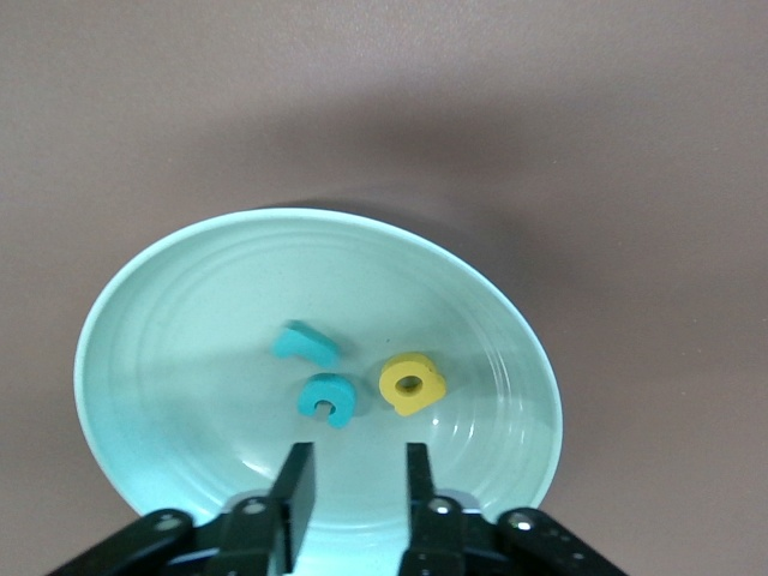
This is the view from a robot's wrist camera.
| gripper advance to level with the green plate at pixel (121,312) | 1.7 cm. |
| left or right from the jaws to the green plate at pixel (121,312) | Left. |
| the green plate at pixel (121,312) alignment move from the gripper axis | Left by 9.2 cm; up by 5.3 cm. |
